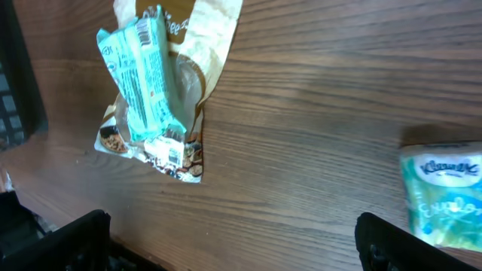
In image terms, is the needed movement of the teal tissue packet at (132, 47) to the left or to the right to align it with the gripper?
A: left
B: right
B
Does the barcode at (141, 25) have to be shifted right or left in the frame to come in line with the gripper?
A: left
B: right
B
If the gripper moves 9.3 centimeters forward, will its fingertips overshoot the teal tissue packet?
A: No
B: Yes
A
